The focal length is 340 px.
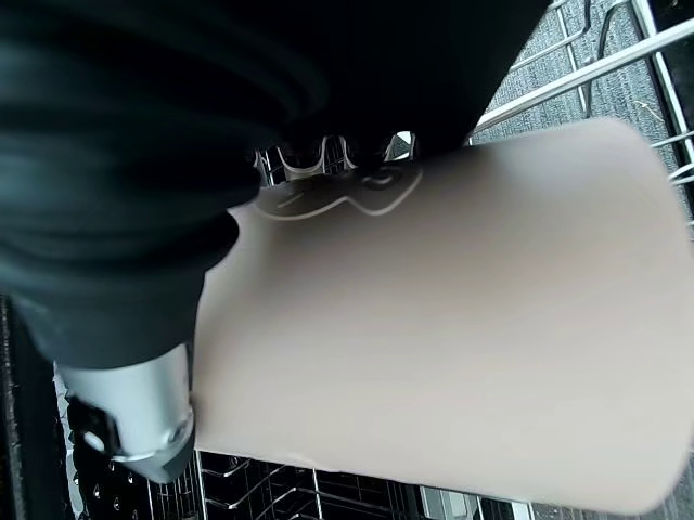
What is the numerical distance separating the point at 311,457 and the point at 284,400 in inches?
0.85

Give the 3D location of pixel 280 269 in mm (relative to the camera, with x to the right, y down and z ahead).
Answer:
(-14, -3, 94)

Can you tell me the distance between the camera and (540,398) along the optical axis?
0.240 feet

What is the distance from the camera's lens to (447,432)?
0.269 feet

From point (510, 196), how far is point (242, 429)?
0.095m

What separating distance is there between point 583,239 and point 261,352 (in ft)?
0.263

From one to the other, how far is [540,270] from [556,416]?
1.23 inches

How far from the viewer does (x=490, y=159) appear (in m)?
0.087

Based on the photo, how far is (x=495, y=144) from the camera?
90 millimetres

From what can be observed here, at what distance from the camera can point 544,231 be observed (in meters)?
0.076

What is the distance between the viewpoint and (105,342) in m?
0.066

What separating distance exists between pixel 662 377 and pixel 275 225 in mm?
94

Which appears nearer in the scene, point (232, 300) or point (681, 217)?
point (681, 217)

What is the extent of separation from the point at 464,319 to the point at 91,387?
83 millimetres

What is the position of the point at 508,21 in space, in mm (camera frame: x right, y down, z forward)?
(29, -42, 56)

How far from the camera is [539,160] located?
8.1 centimetres

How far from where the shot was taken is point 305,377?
90 millimetres

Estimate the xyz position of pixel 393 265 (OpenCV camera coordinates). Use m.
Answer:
(0.016, -0.003, 0.086)

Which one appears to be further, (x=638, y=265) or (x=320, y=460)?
(x=320, y=460)

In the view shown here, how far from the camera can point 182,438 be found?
9.3cm

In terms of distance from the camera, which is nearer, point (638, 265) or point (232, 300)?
point (638, 265)
